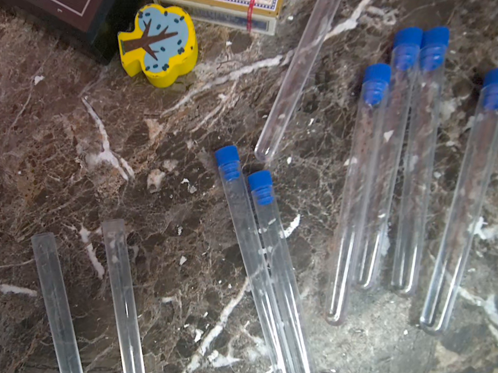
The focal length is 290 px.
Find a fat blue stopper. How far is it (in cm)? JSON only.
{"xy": [410, 36], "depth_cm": 18.4}
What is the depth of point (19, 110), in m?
0.232
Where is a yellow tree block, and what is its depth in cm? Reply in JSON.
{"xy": [159, 49], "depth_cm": 20.3}
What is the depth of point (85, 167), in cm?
22.3
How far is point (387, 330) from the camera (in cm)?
19.3
